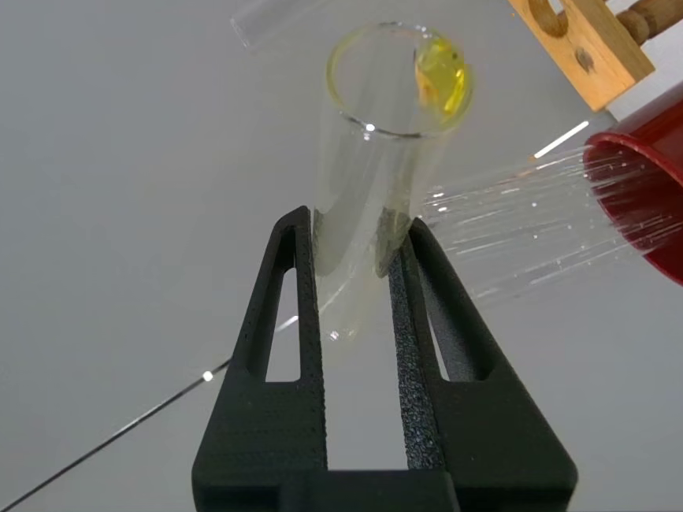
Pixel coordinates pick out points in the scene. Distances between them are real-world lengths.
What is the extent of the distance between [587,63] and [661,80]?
0.16 m

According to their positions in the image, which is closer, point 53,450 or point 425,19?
point 425,19

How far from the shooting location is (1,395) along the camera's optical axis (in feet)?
1.46

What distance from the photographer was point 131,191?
43.1cm

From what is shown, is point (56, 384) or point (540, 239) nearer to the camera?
point (540, 239)

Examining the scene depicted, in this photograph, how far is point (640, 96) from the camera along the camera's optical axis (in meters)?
0.34

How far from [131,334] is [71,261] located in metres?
0.09

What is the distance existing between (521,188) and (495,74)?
0.09 metres

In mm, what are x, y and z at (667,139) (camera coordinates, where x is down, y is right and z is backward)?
(-43, 119, -191)

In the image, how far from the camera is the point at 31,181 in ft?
1.44

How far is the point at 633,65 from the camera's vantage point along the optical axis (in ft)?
0.59

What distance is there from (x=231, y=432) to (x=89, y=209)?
42.1 centimetres

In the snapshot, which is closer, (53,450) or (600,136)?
(600,136)

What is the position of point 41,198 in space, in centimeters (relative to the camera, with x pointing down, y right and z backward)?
(-5.2, -27.0, -43.7)

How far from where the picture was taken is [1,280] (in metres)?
0.44

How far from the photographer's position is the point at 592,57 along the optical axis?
0.19m

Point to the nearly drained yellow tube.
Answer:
(387,135)

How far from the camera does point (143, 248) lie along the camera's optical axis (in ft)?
1.42
